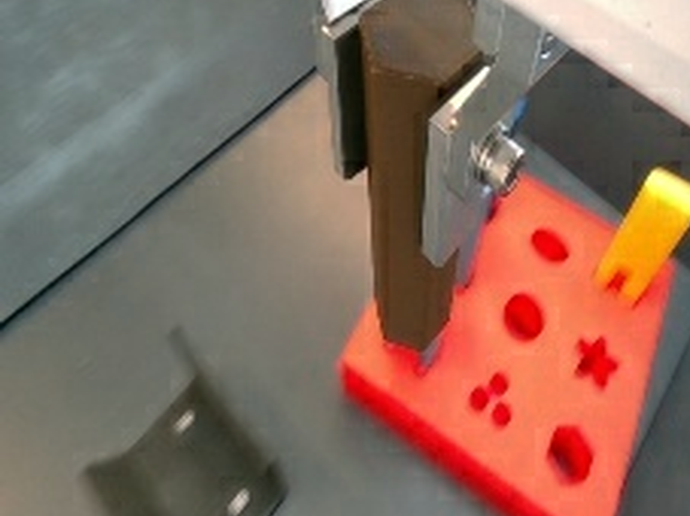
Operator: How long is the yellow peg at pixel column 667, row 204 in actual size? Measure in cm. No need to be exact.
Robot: 10 cm
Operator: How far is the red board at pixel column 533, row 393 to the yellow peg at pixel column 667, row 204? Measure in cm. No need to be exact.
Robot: 15 cm
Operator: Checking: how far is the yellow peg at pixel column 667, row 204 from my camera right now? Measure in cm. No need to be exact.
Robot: 36 cm
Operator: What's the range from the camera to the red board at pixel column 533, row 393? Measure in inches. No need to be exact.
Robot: 15 in
